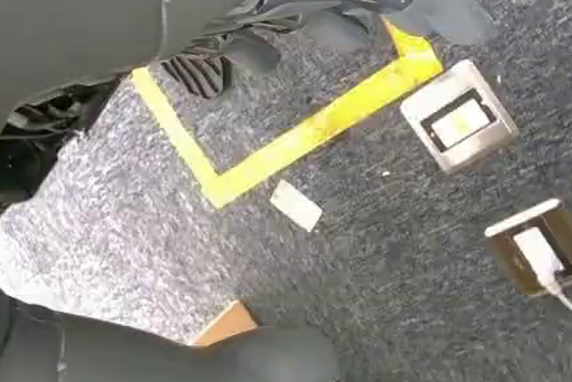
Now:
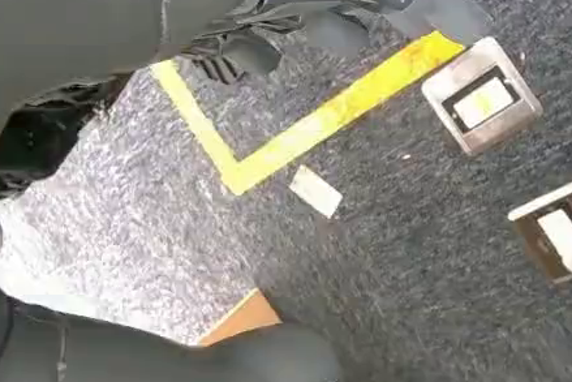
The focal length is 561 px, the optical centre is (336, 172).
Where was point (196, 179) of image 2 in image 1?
[176, 191]
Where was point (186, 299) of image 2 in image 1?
[166, 309]
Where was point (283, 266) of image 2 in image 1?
[263, 278]
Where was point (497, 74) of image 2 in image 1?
[474, 96]
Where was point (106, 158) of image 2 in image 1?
[85, 169]
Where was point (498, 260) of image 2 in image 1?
[475, 275]
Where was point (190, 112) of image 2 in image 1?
[171, 125]
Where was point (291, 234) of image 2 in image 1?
[271, 246]
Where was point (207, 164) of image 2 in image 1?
[188, 177]
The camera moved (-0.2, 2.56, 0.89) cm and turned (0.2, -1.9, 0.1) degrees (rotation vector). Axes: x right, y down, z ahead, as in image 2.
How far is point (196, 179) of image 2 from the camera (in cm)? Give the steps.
In image 1: (176, 191)
Lens distortion: small
Corrected for the turn = (176, 191) rotated by (-0.2, 1.9, -0.1) degrees = (196, 193)
Parallax in y = 193 - 179 = 14 px
Pixels from centre = 193 - 172 = 21 px
Depth = (focal length * move down - pixels from centre * move ahead) / parallax = (561 * 2.56 - 21 * 0.89) / 14 = (1436.16 - 18.69) / 14 = 1417.47 / 14 = 101.2 cm
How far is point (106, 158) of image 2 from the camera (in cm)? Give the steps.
In image 1: (85, 169)
Lens distortion: small
Corrected for the turn = (85, 169) rotated by (-0.2, 1.9, -0.1) degrees = (107, 171)
Parallax in y = 171 - 158 = 13 px
Pixels from centre = 171 - 172 = -1 px
Depth = (focal length * move down - pixels from centre * move ahead) / parallax = (561 * 2.56 - (-1) * 0.89) / 13 = (1436.16 - (-0.89)) / 13 = 1437.05 / 13 = 110.5 cm
